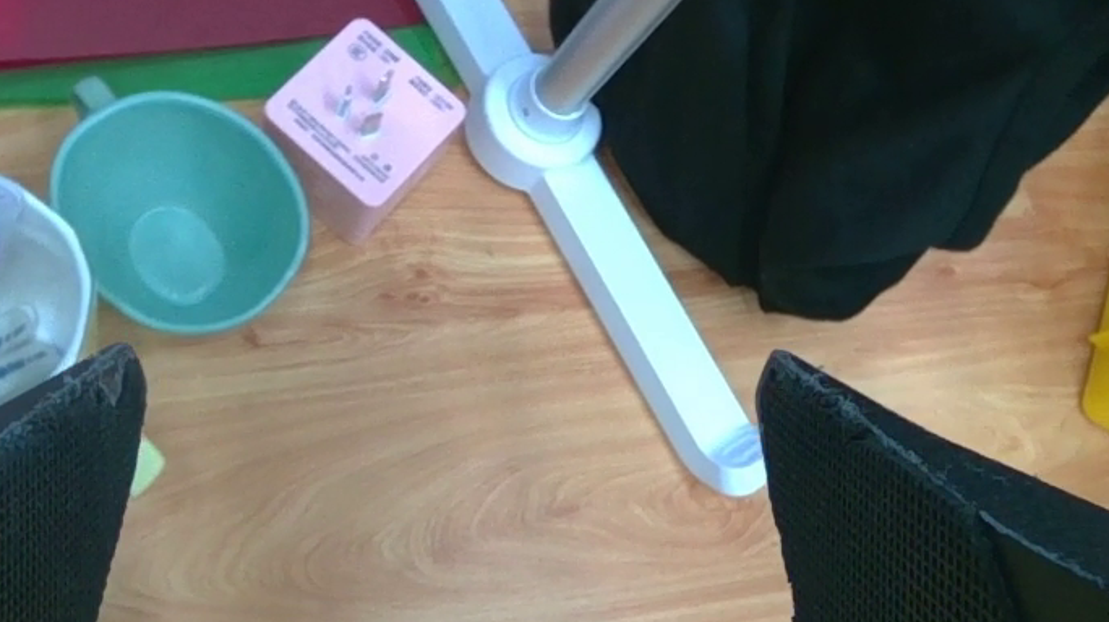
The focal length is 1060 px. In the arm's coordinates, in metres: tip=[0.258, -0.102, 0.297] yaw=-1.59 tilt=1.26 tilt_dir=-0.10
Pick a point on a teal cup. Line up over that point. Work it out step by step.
Teal cup: at (177, 216)
Where the gripper would land: (269, 545)
Gap right in the picture ≈ -0.048 m
Gap up in the picture ≈ 0.129 m
Picture right, in the arm's axes = (cos(yaw), sin(yaw)) = (cos(-1.59), sin(-1.59)) = (-0.019, -1.000)
Picture up, in the arm's axes = (-sin(yaw), cos(yaw)) = (1.000, -0.019)
Move = gap right × picture right + gap up × picture up = -0.048 × (-0.019, -1.000) + 0.129 × (1.000, -0.019) = (0.130, 0.046) m
Goal = tip + move = (0.258, -0.102) + (0.130, 0.046) = (0.388, -0.056) m
Distance to move = √(0.130² + 0.046²) = 0.138 m
Lined up before the move (within 0.02 m)? 0.138 ≥ 0.02, so no
